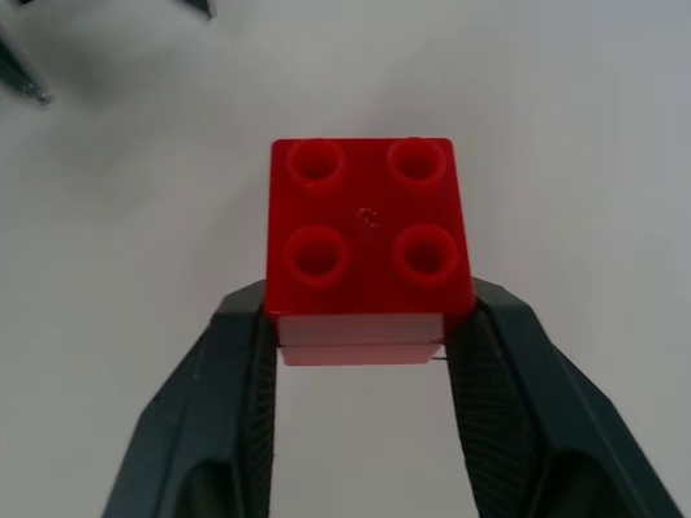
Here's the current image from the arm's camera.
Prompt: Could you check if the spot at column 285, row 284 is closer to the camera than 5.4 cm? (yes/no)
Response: No

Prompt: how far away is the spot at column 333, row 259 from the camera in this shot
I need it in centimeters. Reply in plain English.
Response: The camera sees the spot at column 333, row 259 at a depth of 8.1 cm.

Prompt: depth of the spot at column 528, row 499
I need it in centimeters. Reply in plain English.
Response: The range from the camera to the spot at column 528, row 499 is 6.3 cm.

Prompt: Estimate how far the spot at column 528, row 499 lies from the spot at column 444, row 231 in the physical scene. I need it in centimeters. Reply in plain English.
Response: The actual distance between the spot at column 444, row 231 and the spot at column 528, row 499 is close to 3.8 cm.

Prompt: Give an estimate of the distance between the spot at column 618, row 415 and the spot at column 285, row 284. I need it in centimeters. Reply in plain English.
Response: As the crow flies, the spot at column 618, row 415 to the spot at column 285, row 284 is 4.8 cm.

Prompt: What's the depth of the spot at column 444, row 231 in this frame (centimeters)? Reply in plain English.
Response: From where the picture was taken, the spot at column 444, row 231 is about 8.0 cm away.

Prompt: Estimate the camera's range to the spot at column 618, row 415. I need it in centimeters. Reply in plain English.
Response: The spot at column 618, row 415 has a depth from the camera of 6.4 cm.

